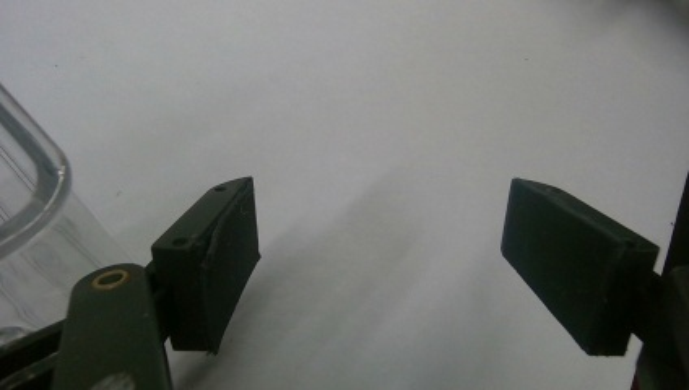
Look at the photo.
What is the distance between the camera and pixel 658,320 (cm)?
Around 7.1 cm.
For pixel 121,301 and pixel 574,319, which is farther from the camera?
Pixel 574,319 is further away.
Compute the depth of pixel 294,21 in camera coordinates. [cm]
The depth is 29.2 cm.
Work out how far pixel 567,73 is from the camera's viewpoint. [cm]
I'd estimate 33.5 cm.
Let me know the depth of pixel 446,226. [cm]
Estimated at 22.7 cm.
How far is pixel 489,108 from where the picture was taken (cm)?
28.9 cm.
